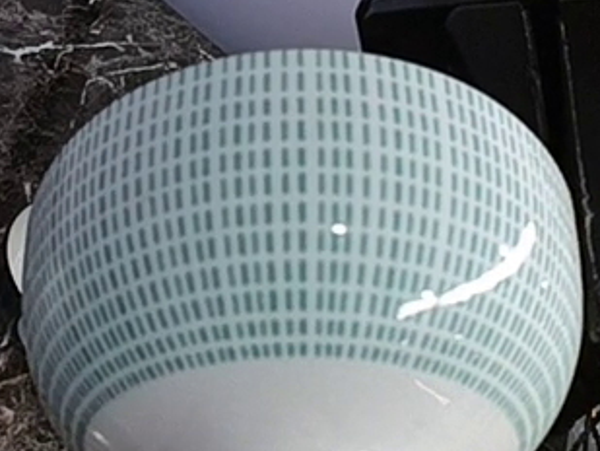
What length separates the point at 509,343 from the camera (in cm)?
8.6

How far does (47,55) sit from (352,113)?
1.872 ft

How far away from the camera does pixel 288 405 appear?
79 mm

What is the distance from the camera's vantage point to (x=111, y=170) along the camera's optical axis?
3.47 inches

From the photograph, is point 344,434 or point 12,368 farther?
point 12,368

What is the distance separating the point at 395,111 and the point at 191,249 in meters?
0.032

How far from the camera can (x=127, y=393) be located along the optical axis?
8.3 centimetres

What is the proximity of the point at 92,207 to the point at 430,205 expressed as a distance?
45 mm

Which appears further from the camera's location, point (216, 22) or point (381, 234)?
point (216, 22)

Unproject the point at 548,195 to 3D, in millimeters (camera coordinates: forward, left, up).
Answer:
(95, -37, 4)

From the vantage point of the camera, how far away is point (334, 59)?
0.090m

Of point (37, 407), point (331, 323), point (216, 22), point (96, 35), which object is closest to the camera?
point (331, 323)

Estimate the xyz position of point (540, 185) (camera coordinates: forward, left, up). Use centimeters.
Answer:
(9.3, -3.5, 0.5)

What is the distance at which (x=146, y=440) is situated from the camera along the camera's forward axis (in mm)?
84

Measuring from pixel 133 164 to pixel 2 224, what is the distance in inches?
15.12

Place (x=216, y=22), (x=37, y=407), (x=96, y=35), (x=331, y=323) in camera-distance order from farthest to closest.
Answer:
(x=216, y=22), (x=96, y=35), (x=37, y=407), (x=331, y=323)

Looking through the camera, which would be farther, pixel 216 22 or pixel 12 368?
pixel 216 22

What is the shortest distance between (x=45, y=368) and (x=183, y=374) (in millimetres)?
26

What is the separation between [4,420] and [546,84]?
1.072 feet

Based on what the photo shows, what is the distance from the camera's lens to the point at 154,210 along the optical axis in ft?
0.274

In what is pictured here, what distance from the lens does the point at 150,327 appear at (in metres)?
0.081

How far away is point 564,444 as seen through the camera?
23.41 inches

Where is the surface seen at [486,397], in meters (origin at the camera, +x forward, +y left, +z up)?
(0.086, -0.025, -0.023)
